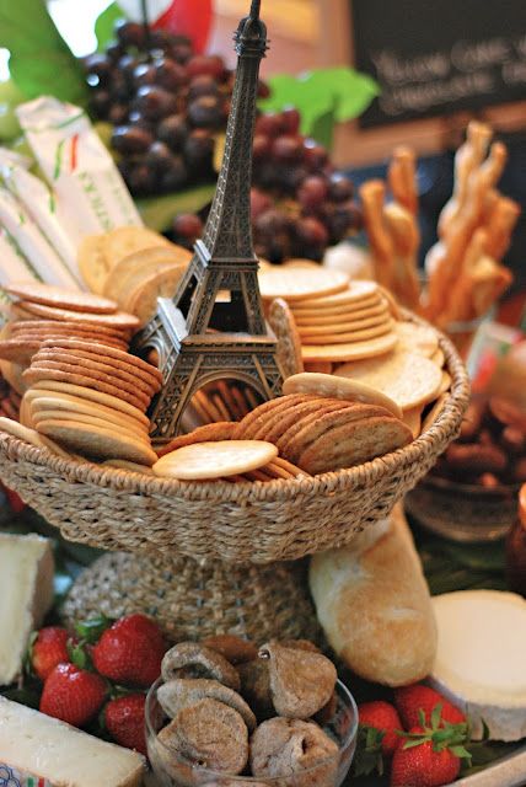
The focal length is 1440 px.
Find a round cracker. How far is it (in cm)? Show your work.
Location: (215, 459)
Opposite edges: (154, 467), (277, 450)
Size in pixels = √((277 − 154)² + (467 − 450)²) = 124 px
Actual size ≈ 6.6 cm
Depth = focal length × actual size ÷ size in pixels = 1440 × 6.6 ÷ 124 = 76.6 cm
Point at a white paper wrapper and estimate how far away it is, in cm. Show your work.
Location: (76, 166)
Opposite edges: (35, 100), (116, 226)
Size in pixels = √((116 − 35)² + (226 − 100)²) = 150 px
Actual size ≈ 10.1 cm
Depth = focal length × actual size ÷ size in pixels = 1440 × 10.1 ÷ 150 = 97.0 cm
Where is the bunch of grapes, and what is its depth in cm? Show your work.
Location: (291, 194)
Opposite edges: (262, 256), (316, 143)
Size in pixels = √((316 − 262)² + (256 − 143)²) = 125 px
Actual size ≈ 9.2 cm
Depth = focal length × actual size ÷ size in pixels = 1440 × 9.2 ÷ 125 = 106.0 cm
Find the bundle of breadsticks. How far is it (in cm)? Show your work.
Location: (459, 234)
Opposite edges: (431, 320), (473, 121)
Size in pixels = √((473 − 431)² + (320 − 121)²) = 203 px
Actual size ≈ 15.7 cm
Depth = focal length × actual size ÷ size in pixels = 1440 × 15.7 ÷ 203 = 111.4 cm
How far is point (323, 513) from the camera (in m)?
0.78
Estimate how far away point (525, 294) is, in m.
1.31
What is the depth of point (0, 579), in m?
0.90
